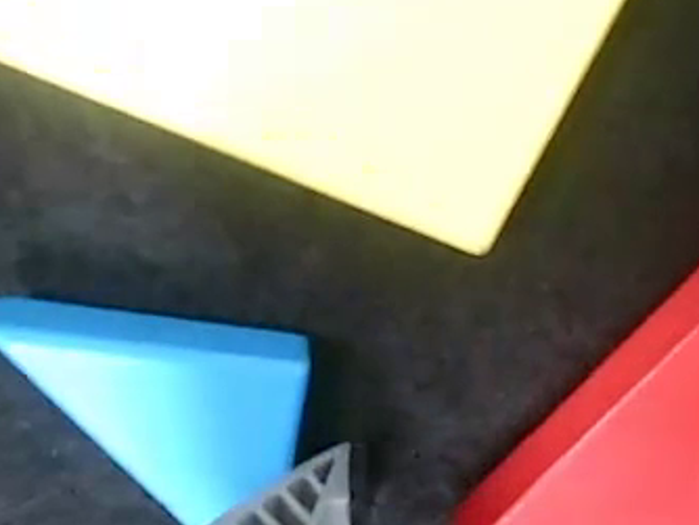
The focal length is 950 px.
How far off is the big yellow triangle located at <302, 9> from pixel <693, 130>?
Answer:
41 mm.
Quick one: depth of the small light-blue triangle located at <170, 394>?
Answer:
102 mm.
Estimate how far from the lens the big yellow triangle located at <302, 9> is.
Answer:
89 mm.
